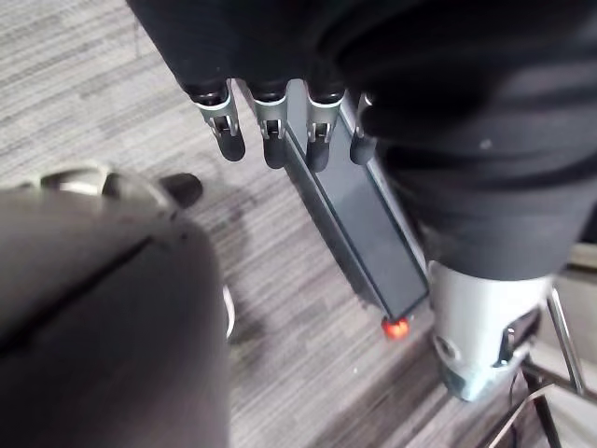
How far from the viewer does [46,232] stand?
0.112 metres

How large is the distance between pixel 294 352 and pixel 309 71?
60.9 centimetres

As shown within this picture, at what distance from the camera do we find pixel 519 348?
90 millimetres

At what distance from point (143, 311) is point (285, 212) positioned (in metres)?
0.482

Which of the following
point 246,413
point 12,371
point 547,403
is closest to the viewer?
point 12,371

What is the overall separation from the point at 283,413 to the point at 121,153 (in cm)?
60.3

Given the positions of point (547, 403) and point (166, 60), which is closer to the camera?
point (166, 60)

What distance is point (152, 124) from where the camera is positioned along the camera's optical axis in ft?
1.636

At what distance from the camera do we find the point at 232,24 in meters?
0.071

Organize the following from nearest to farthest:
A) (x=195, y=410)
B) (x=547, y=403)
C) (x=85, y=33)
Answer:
(x=195, y=410)
(x=85, y=33)
(x=547, y=403)

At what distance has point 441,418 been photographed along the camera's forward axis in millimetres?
767

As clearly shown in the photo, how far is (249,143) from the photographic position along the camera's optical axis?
55.7 cm

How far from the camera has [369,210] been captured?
0.509m

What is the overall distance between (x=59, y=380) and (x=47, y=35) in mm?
614

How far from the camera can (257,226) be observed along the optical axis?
1.879ft

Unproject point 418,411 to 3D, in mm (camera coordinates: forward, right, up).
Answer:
(738, 290, -463)

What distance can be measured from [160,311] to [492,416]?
3.523ft

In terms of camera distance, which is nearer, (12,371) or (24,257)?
(12,371)

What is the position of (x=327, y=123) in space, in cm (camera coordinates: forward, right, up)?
(15.3, 1.2, 5.9)

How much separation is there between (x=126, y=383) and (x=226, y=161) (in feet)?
1.620

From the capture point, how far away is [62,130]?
0.458 metres

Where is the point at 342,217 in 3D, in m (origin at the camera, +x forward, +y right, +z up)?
(0.491, 0.063, 0.027)

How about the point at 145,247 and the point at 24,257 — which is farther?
the point at 145,247
